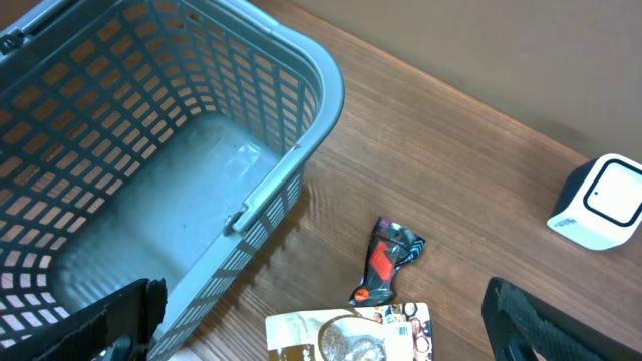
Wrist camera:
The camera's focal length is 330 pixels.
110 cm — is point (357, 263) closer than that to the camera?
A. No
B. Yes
B.
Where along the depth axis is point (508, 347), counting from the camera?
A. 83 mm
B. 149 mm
A.
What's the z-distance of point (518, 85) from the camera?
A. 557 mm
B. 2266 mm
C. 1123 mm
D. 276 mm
A.
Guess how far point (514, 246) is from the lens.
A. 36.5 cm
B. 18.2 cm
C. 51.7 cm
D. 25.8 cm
C.
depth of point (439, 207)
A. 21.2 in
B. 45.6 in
A.
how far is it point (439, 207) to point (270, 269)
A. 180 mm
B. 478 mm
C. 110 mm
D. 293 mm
D.
